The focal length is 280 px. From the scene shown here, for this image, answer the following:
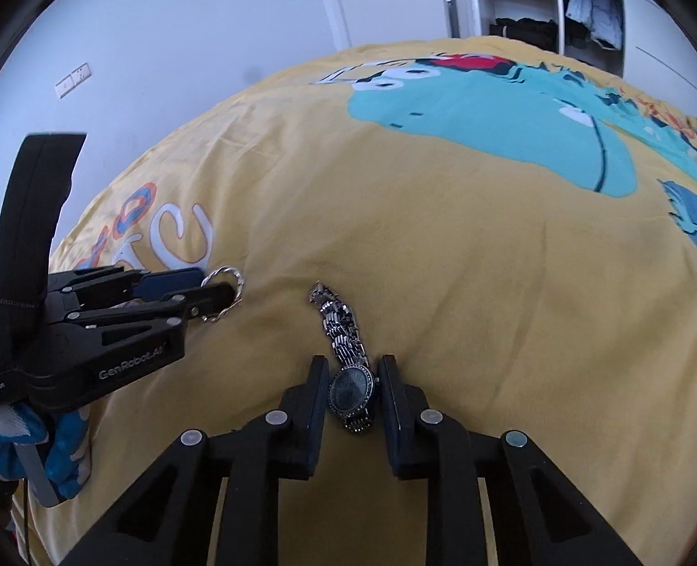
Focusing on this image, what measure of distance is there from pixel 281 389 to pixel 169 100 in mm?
1513

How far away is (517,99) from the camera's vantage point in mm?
225

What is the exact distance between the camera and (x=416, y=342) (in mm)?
106

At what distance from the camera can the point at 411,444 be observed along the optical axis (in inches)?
2.70

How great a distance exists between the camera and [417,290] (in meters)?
0.12

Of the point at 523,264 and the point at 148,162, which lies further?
the point at 148,162

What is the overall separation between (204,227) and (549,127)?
0.31 m

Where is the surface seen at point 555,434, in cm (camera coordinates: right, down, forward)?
(7.5, 5.4, 7.0)

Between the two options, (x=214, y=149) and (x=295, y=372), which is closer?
(x=295, y=372)

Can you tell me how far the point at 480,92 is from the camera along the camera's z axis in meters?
0.24

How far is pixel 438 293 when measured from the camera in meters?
0.12

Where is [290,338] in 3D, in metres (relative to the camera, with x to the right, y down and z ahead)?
(-0.026, 0.025, 0.122)

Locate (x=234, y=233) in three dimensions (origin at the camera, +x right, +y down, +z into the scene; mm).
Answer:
(-75, -33, 172)

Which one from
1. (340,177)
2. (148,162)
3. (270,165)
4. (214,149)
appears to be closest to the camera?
(340,177)

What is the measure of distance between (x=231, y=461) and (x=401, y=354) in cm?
7.2

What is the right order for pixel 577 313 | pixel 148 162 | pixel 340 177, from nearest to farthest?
pixel 577 313 → pixel 340 177 → pixel 148 162

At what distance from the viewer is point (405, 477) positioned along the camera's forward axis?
0.207ft

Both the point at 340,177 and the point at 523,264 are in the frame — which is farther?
the point at 340,177

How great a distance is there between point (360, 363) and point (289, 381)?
3.1cm

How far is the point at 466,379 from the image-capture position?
92 millimetres

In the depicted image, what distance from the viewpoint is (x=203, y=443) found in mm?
61

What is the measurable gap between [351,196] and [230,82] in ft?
5.16

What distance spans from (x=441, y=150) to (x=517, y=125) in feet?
0.32
